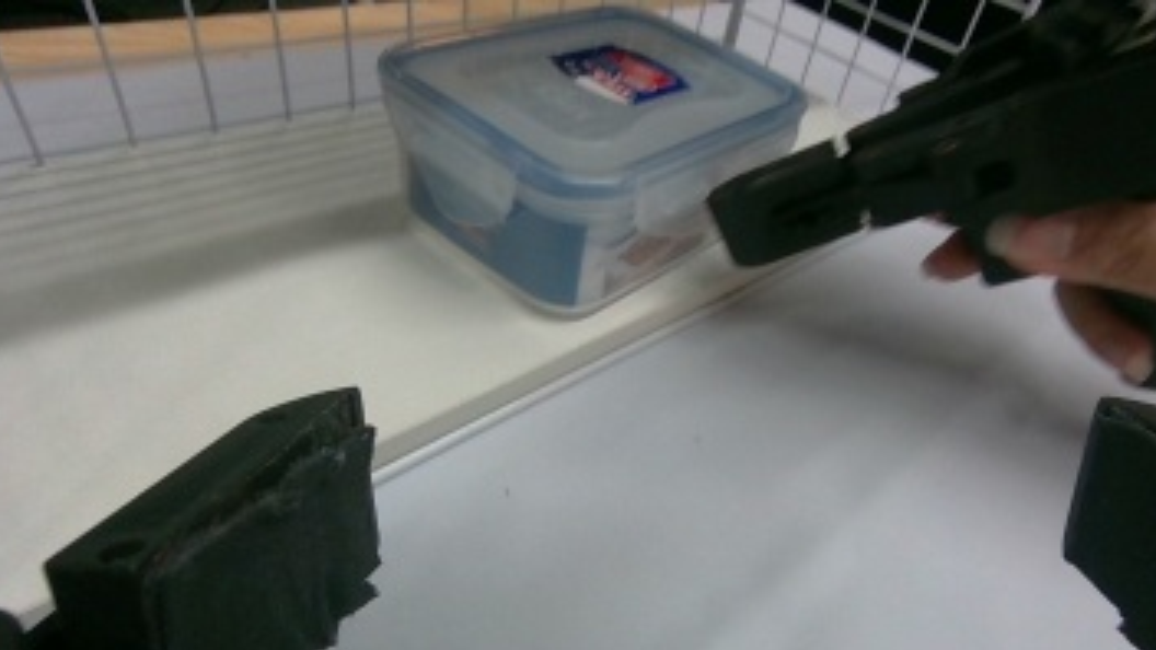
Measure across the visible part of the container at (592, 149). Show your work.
True span ≈ 13.0 cm
Edges: (413, 198), (804, 113)
Apparent span = √((804 − 413)² + (198 − 113)²) = 400 px
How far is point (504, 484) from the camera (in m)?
0.19
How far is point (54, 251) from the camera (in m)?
0.20
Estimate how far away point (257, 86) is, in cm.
28.9
